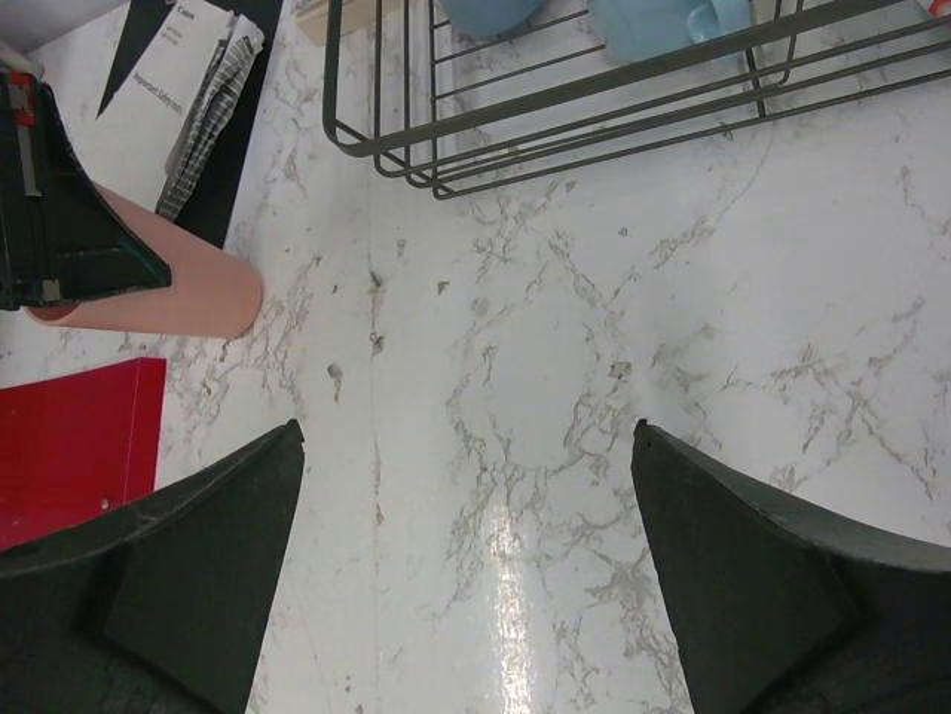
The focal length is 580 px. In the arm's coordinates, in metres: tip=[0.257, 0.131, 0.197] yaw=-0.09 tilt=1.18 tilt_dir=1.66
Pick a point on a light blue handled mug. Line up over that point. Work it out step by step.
Light blue handled mug: pixel (639, 30)
Going straight down, the gripper lands at: (604, 484)
Error right in the picture ≈ 0.046 m
Error up in the picture ≈ 0.238 m
Picture right, in the arm's axes = (cos(yaw), sin(yaw)) = (cos(-0.09), sin(-0.09)) = (0.996, -0.090)
Picture up, in the arm's axes = (-sin(yaw), cos(yaw)) = (0.090, 0.996)
Move = error right × picture right + error up × picture up = 0.046 × (0.996, -0.090) + 0.238 × (0.090, 0.996) = (0.067, 0.233) m
New position = tip + move = (0.257, 0.131) + (0.067, 0.233) = (0.324, 0.364) m
Distance to move = √(0.067² + 0.233²) = 0.242 m
Lined up already (within 0.02 m)? 0.242 ≥ 0.02, so no
